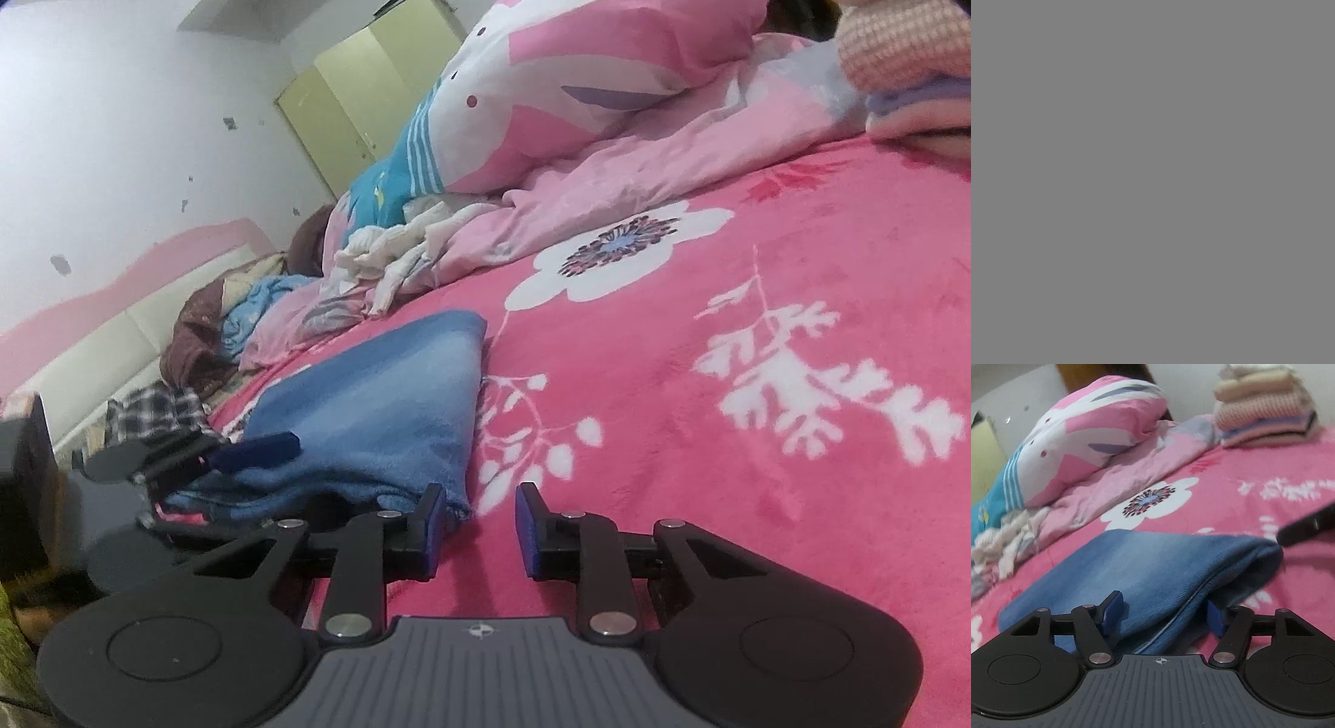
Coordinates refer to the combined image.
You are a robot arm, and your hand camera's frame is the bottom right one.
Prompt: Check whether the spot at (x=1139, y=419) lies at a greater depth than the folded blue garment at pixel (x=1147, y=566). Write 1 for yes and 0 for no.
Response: 1

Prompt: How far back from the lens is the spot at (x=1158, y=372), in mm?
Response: 1586 millimetres

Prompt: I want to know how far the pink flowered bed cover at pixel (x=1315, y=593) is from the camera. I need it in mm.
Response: 125 millimetres

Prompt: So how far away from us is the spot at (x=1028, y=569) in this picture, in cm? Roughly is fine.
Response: 48 centimetres

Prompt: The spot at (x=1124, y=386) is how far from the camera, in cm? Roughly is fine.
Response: 59 centimetres

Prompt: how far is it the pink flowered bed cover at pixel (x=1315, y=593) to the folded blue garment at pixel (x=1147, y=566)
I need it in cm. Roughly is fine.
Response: 15 centimetres

